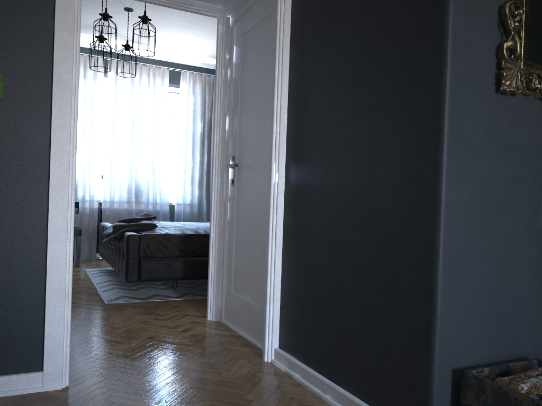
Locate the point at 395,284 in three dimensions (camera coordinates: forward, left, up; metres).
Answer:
(1.71, -0.45, -0.27)

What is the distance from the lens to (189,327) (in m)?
3.15

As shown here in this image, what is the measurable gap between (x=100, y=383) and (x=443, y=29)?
2013mm

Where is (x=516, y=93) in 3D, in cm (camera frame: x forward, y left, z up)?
(164, -86, 41)

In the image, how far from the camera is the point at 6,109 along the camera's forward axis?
1.97 m

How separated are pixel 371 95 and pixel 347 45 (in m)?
0.31

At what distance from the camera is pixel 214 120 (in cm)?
336

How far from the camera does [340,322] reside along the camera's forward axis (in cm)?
201

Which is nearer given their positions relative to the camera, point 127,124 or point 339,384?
point 339,384

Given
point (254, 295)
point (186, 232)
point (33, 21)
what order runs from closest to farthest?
point (33, 21), point (254, 295), point (186, 232)

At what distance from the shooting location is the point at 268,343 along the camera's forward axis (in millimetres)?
2518

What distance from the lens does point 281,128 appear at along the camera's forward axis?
2.49 metres

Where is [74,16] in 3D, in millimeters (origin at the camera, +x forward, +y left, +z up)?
(2052, 857, 851)

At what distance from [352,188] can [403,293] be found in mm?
498

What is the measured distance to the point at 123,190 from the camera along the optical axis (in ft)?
21.4

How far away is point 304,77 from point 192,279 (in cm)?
235

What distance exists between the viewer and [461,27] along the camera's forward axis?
155 cm

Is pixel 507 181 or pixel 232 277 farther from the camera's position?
pixel 232 277

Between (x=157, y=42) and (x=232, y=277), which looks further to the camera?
(x=157, y=42)

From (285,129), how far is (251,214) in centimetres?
69

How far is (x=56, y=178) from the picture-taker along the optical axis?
202 centimetres

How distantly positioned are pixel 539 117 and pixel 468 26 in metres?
0.46

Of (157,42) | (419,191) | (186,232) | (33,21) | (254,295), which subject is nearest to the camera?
(419,191)
